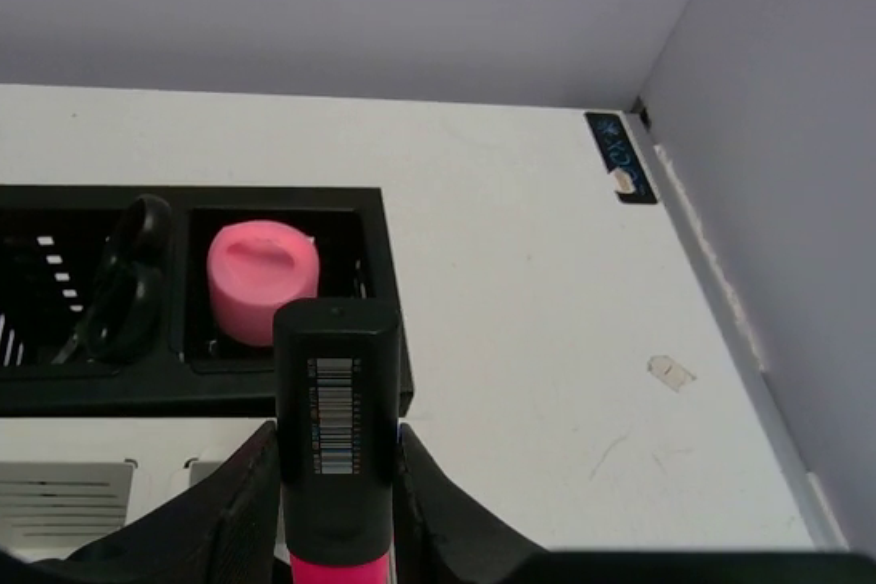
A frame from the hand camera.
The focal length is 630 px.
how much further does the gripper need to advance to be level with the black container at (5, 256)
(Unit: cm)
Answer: Estimated 13.0 centimetres.
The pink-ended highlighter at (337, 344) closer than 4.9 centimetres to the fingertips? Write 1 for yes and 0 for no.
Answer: 1
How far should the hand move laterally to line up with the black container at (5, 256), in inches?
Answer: Estimate: 6.0 inches to the left.
